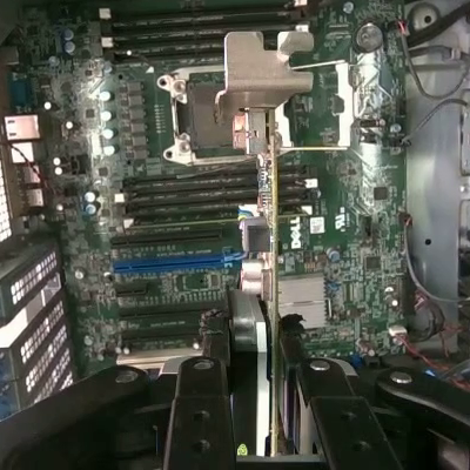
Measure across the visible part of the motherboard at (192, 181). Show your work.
Real span ≈ 28.5 cm
Endpoints: (47, 188), (404, 171)
Span in the image = sqrt((404 - 47)^2 + (188 - 171)^2) = 357 px
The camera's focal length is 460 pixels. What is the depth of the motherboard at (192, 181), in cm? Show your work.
Depth = focal length * real span / span in the image = 460 * 28.5 / 357 = 36.7 cm
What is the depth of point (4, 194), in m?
0.328
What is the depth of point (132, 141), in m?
0.363
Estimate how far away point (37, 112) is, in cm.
35.4
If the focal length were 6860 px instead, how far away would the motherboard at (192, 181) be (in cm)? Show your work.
Depth = focal length * real span / span in the image = 6860 * 28.5 / 357 = 547.6 cm
